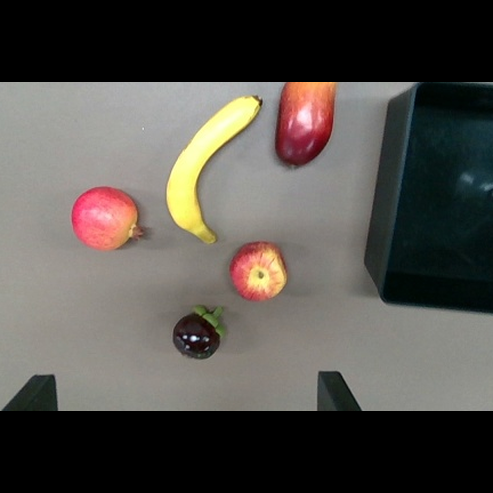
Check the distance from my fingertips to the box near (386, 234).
0.364 m, roughly.

